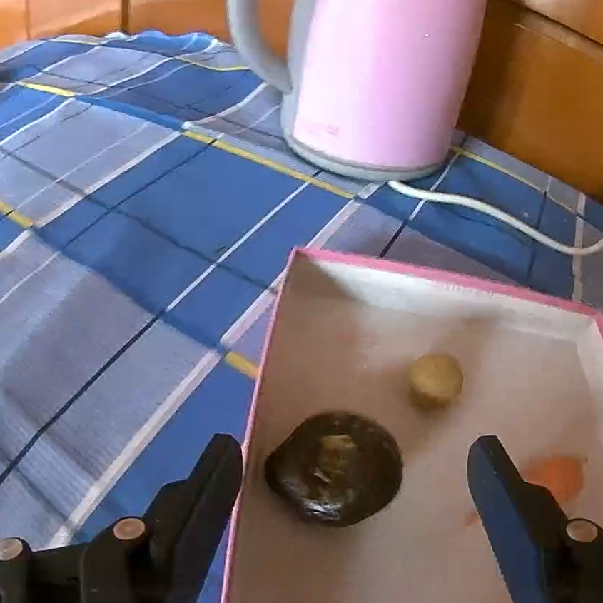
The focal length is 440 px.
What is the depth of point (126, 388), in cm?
18.2
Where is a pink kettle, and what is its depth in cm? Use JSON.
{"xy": [378, 22], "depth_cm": 24.0}
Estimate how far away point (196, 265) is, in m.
0.242
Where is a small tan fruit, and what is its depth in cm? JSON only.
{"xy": [434, 379], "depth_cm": 19.5}
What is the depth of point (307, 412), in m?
0.191
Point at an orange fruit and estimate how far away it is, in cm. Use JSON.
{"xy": [554, 474], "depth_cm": 17.6}
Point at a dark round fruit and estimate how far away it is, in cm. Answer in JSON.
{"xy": [335, 474], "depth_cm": 14.8}
